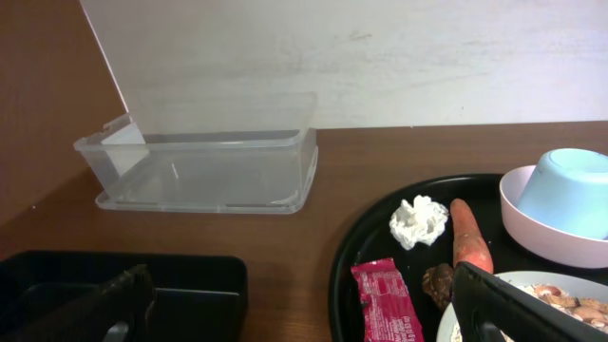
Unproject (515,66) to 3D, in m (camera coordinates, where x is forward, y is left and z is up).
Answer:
(0.510, -0.351, 0.175)

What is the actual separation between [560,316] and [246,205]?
0.378 meters

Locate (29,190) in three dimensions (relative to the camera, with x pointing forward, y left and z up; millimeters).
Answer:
(502, 453, -31)

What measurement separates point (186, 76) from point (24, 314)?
0.465 metres

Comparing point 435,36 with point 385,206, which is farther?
point 435,36

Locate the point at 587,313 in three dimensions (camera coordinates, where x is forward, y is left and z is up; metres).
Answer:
(0.230, -0.211, -0.107)

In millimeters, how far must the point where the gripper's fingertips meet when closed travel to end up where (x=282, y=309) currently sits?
205

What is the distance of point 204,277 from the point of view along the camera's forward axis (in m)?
0.294

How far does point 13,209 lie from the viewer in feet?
1.576

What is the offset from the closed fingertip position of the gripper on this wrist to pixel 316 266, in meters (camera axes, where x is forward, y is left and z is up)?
(0.221, -0.013, -0.064)

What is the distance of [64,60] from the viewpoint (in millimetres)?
554

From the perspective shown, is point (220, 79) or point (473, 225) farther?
point (220, 79)

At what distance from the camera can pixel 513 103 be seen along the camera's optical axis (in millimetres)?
539

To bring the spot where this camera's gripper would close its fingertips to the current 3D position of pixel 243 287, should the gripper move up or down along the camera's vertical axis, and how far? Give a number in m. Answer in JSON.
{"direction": "down", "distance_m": 0.072}

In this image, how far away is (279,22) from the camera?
0.540 m

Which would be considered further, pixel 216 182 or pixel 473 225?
pixel 216 182

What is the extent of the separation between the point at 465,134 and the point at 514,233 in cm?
27.2

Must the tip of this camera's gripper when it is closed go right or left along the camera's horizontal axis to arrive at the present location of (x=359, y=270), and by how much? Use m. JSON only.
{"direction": "right", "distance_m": 0.052}

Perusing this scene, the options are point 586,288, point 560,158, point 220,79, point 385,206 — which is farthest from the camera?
point 220,79

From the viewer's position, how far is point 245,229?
38.1cm

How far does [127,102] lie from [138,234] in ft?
1.341

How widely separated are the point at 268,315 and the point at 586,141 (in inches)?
21.28

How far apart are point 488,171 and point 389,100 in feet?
0.720

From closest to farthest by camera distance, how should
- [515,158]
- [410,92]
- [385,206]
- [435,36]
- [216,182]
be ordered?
[385,206] < [216,182] < [515,158] < [435,36] < [410,92]

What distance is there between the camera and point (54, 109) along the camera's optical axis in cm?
53.9

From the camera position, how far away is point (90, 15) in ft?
1.948

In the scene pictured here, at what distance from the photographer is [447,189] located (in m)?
0.387
